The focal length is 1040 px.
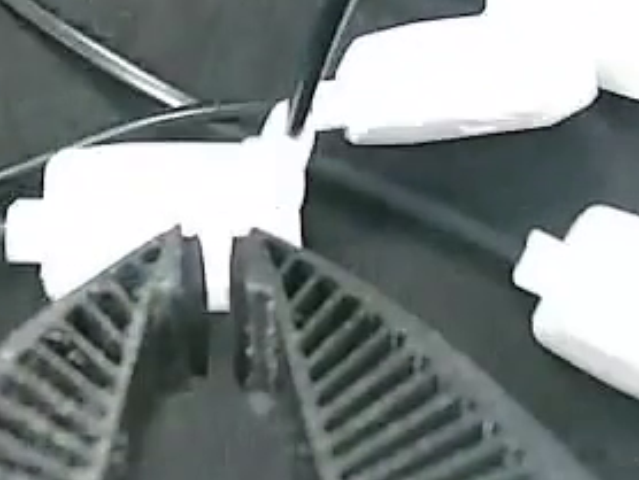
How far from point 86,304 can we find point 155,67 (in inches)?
4.81

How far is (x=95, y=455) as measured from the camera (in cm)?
9.4

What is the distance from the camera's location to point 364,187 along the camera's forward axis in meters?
0.22

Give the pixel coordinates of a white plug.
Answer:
(152, 207)

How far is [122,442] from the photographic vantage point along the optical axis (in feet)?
0.32

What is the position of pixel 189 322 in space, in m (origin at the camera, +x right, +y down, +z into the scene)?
(-0.015, 0.010, 0.123)

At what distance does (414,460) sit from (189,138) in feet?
0.45

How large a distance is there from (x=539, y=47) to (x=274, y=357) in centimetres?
11.5

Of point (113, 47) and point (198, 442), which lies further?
point (113, 47)

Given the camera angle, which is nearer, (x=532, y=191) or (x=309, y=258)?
(x=309, y=258)

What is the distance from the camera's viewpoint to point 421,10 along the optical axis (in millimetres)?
235

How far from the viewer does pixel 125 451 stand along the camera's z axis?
0.10 meters

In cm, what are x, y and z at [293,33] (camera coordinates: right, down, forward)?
(-0.6, -4.6, 23.1)

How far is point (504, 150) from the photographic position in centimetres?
22.7

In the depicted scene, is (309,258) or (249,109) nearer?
(309,258)

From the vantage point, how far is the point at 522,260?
214mm

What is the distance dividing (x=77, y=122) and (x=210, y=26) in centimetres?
3.7

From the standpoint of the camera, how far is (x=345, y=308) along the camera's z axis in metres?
0.12
